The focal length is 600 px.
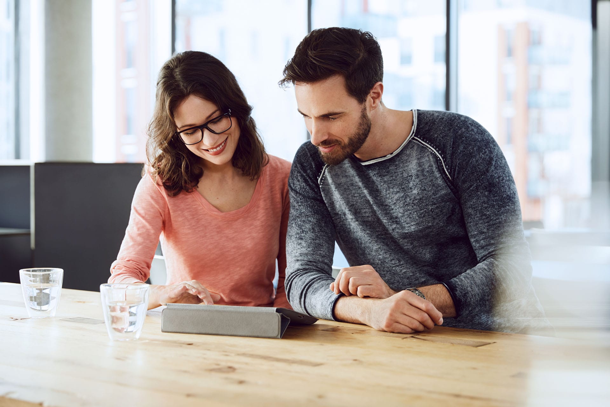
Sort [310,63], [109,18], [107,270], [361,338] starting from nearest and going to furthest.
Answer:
[361,338]
[310,63]
[107,270]
[109,18]

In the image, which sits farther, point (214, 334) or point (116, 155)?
point (116, 155)

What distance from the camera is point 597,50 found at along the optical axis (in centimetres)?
337

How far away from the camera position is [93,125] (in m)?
4.20

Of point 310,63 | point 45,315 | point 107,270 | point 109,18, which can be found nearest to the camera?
point 45,315

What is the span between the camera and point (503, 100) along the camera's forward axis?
12.8ft

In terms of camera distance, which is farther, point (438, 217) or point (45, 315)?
point (438, 217)

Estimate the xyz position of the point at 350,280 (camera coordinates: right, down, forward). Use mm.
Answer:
(88, 150, 1163)

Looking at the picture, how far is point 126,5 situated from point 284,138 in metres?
2.03

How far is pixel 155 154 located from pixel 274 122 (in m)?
2.93

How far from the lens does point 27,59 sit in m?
4.50

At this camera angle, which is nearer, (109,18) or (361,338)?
(361,338)

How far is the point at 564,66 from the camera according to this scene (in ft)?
12.0

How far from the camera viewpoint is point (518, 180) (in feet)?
13.4

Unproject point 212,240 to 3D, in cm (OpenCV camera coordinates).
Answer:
(-24, 10, 156)

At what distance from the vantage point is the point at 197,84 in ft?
4.88

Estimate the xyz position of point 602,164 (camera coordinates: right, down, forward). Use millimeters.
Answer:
(1715, -224, 3430)

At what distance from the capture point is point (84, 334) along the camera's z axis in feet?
3.40

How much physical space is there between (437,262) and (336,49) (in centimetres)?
57

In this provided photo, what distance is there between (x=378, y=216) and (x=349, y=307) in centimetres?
40

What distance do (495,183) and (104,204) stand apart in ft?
5.61

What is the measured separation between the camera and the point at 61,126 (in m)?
4.06

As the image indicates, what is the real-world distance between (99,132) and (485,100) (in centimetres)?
271
